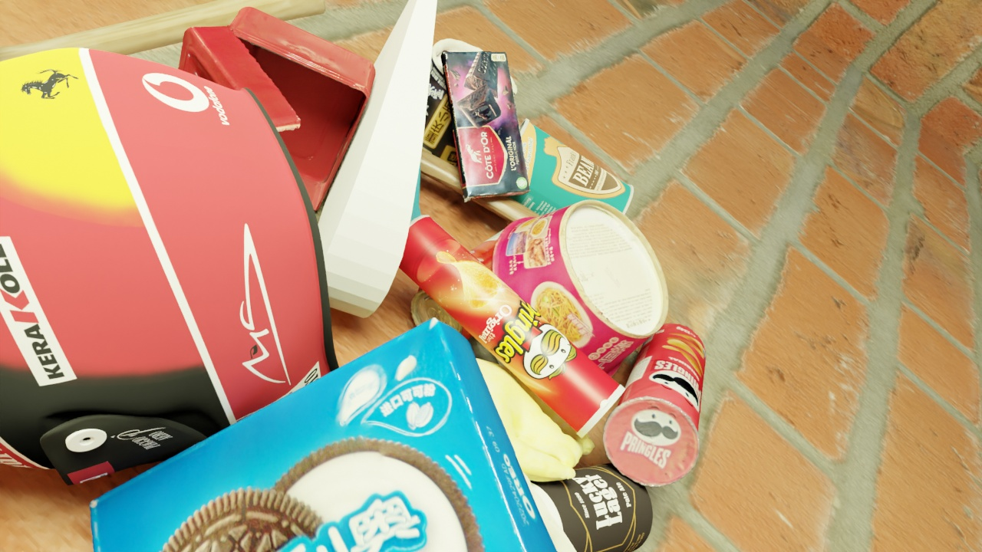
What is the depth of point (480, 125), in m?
0.717
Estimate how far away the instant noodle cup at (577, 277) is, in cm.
65.8
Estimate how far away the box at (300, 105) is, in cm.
60.8
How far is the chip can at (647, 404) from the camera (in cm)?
64.5
